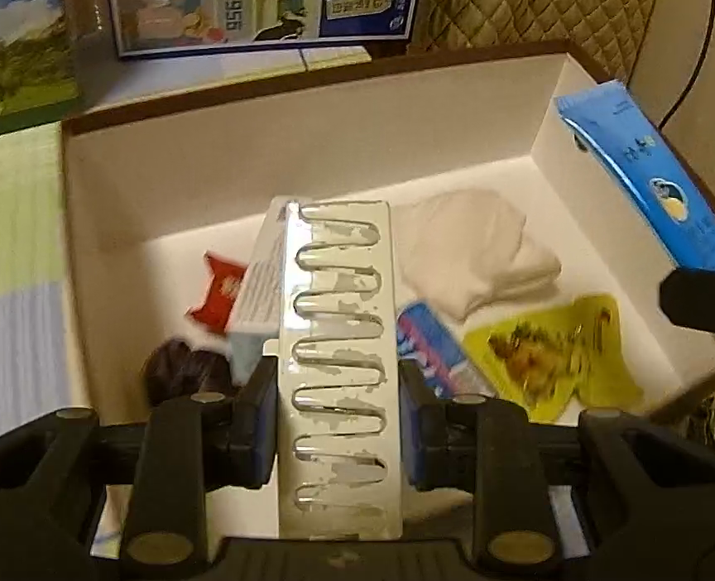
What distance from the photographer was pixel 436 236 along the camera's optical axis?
1.284 ft

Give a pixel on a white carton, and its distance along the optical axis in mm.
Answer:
(258,283), 310 mm

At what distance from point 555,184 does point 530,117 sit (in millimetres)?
57

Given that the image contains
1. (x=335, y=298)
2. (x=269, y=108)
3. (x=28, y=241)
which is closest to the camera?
(x=335, y=298)

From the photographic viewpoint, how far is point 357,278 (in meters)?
0.146

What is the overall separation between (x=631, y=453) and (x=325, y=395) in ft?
0.233

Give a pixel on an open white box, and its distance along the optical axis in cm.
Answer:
[159, 193], 36.5 cm

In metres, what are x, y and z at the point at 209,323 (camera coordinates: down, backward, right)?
(0.019, -0.347, -0.084)

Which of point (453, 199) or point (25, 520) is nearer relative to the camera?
point (25, 520)

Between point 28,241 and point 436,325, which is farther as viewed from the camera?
point 28,241

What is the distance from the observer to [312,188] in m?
0.416

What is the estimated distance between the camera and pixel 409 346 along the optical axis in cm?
34.0

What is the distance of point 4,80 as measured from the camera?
1.310ft

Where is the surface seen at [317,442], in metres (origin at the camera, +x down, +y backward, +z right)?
(0.033, -0.132, -0.009)

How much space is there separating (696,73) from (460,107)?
0.503 meters

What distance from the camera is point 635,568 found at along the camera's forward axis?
0.189 feet

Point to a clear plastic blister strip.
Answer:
(338, 350)

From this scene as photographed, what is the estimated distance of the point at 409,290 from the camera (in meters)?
0.396

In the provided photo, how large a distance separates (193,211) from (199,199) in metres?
0.011

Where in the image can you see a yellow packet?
(557,350)

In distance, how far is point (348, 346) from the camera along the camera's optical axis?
0.459 feet

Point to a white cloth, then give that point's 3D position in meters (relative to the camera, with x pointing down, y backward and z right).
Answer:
(475,251), at (-0.024, -0.378, 0.073)
